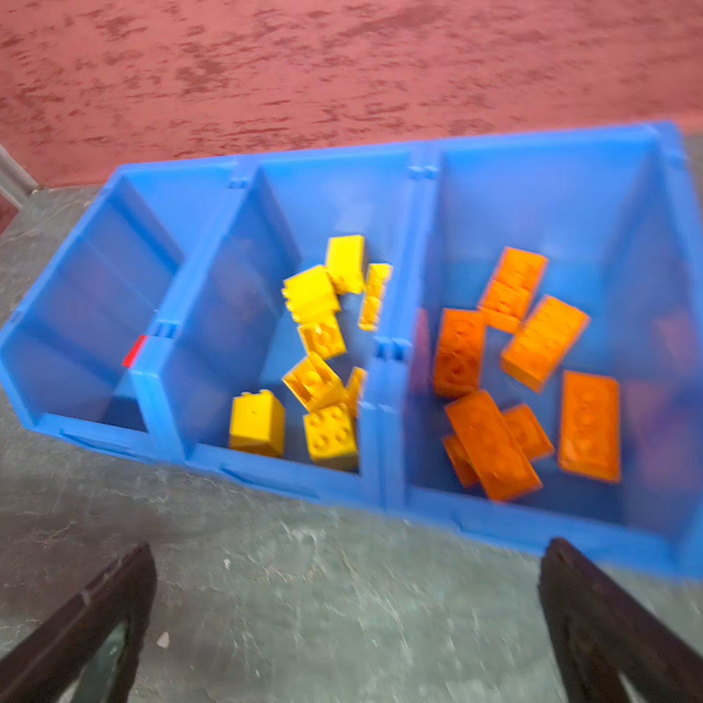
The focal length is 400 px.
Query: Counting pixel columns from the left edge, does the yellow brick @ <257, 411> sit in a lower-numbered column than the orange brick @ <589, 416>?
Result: Yes.
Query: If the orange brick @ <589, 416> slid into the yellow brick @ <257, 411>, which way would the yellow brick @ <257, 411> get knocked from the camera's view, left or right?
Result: Left.
